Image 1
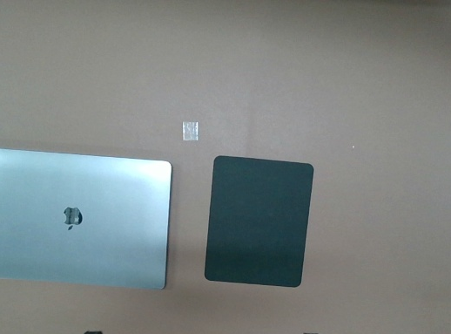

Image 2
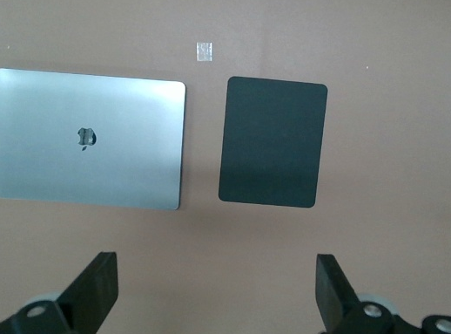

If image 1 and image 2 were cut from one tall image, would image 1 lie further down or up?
up
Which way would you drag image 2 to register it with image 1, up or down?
down
